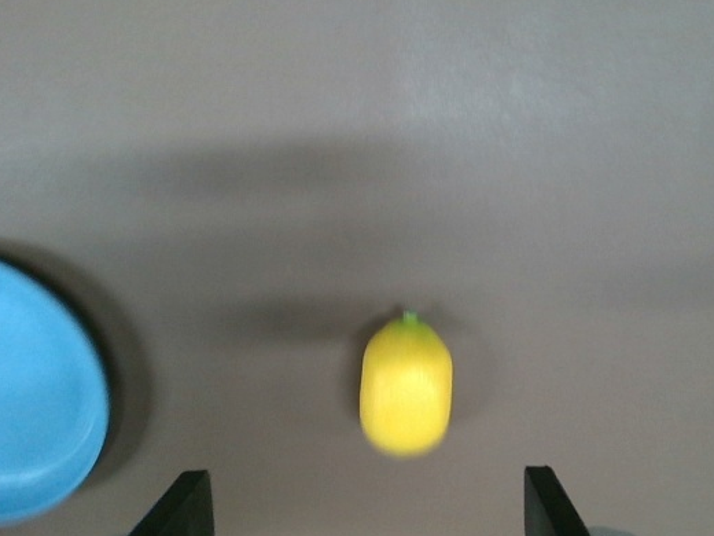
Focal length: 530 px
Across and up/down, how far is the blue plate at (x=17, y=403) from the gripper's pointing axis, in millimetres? Left: 260 mm and down: 50 mm
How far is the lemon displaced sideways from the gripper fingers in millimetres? Right: 13 mm
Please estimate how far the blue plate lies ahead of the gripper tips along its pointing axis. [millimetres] Roughly 204 mm
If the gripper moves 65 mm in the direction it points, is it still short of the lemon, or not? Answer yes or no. Yes
